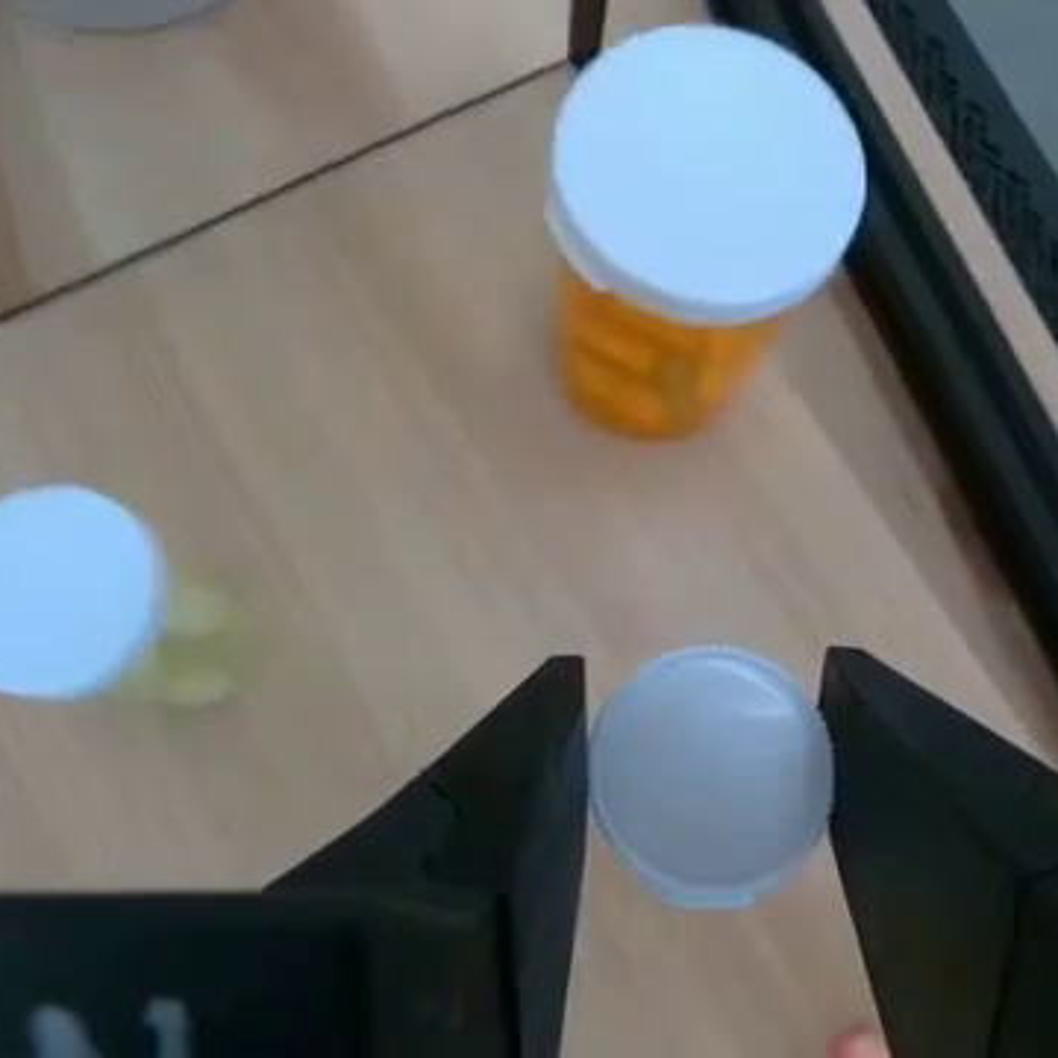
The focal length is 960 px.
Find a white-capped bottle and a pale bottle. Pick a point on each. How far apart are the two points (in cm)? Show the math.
White-capped bottle: pixel (712, 771), depth ≈ 9.9 cm
Pale bottle: pixel (63, 598), depth ≈ 11.7 cm
Difference across the image ≈ 8.0 cm
Depth difference = 11.7 − 9.9 = 1.8 cm
Distance = √(difference across the image² + depth difference²) = √(8.0² + 1.8²) = 8.2 cm
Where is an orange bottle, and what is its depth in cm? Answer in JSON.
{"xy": [697, 239], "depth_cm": 13.2}
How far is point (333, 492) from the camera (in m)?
0.19
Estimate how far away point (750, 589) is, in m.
0.19
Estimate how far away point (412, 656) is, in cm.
18.0
